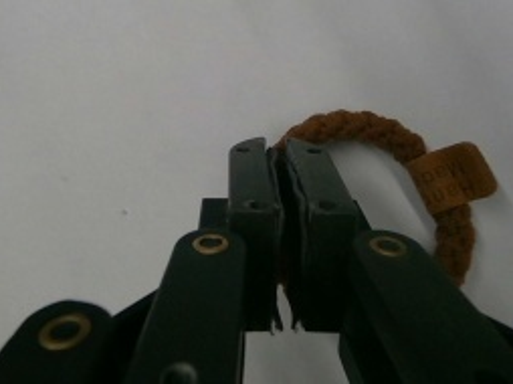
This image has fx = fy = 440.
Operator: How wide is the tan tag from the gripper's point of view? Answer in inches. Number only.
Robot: 0.6
